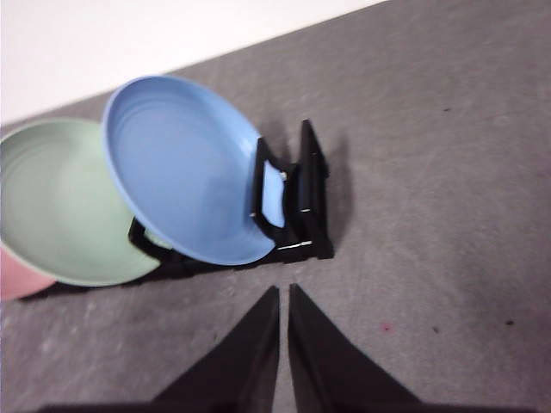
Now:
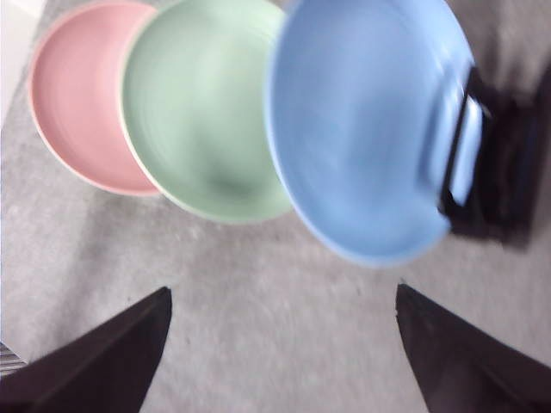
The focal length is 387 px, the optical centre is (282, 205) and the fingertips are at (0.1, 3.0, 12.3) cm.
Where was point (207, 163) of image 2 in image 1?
[79, 252]
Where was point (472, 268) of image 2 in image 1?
[300, 280]
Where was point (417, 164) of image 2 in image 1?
[243, 212]
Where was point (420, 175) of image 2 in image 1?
[247, 217]
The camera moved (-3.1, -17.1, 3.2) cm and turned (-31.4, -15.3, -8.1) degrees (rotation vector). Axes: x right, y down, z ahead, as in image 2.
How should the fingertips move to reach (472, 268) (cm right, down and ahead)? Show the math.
In image 1: (300, 280)
Lens distortion: small
Without the rotation = (300, 280) rotated by (31.4, 15.3, 8.1) degrees = (418, 69)
Disparity in y = 69 - 268 = -199 px
Pixels from centre = 69 - 205 = -136 px
Depth = (focal length * move down - pixels from centre * move ahead) / disparity = (387 * (-17.1) - (-136) * 3.2) / (-199) = (-6617.7 - (-435.2)) / (-199) = -6182.5 / (-199) = 31.1 cm
Right of the camera: about 15.1 cm
Down from the camera: about 5.0 cm
Offset = (right, down, depth) - fingertips = (15.1, 5.0, 31.1) - (0.1, 3.0, 12.3) = (15.0, 2.0, 18.8) cm
Between the fingers? no
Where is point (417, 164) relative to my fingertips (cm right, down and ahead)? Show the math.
In image 1: (243, 212)
Lens distortion: small
Without the rotation = (243, 212) rotated by (31.4, 15.3, 8.1) degrees = (368, -22)
Disparity in y = -22 - 164 = -186 px
Pixels from centre = -22 - 205 = -227 px
Depth = (focal length * move down - pixels from centre * move ahead) / disparity = (387 * (-17.1) - (-227) * 3.2) / (-186) = (-6617.7 - (-726.4)) / (-186) = -5891.3 / (-186) = 31.7 cm
Right of the camera = (x - centre x) * depth / focal length = (417 - 282) * 31.7 / 387 = 11.1 cm
Down from the camera = (y - centre y) * depth / focal length = (164 - 205) * 31.7 / 387 = -3.4 cm
Offset = (right, down, depth) - fingertips = (11.1, -3.4, 31.7) - (0.1, 3.0, 12.3) = (11.0, -6.4, 19.4) cm
Between the fingers? no
